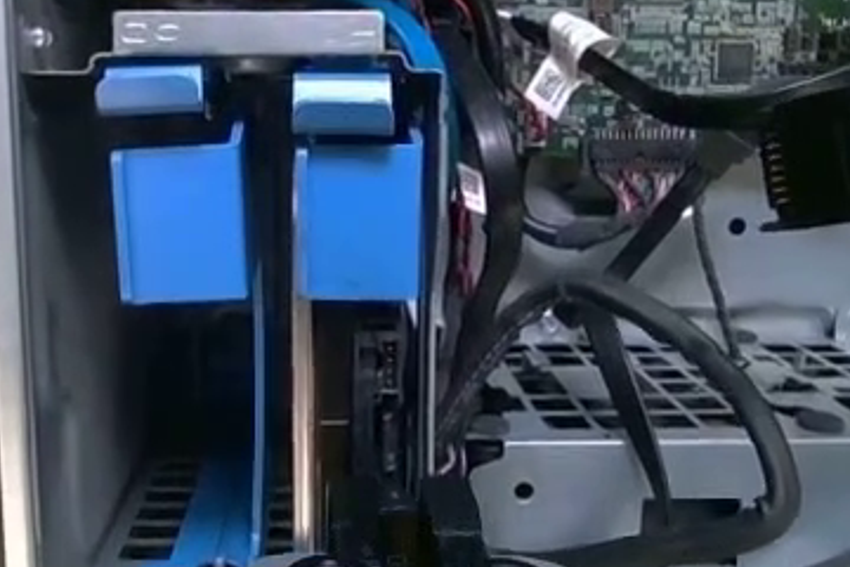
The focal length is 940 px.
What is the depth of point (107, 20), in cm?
18.1
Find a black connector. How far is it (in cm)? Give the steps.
Pixel: (832, 150)
Edges: (825, 90), (841, 224)
Apparent span = sqrt((841 - 825)^2 + (224 - 90)^2) = 135 px
Actual span: about 1.4 cm
Distance from the camera = focal length * actual span / apparent span = 940 * 1.4 / 135 = 9.7 cm
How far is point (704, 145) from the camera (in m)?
0.269
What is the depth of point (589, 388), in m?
0.259
